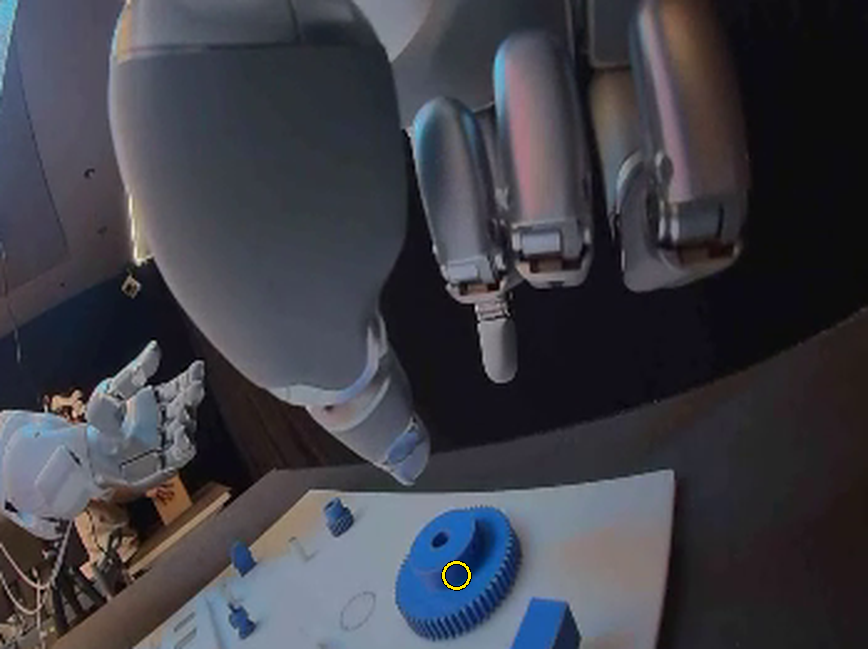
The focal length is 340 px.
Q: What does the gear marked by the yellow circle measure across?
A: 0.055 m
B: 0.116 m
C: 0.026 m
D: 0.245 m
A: A
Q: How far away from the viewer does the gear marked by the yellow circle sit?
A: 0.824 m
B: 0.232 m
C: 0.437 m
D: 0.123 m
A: D
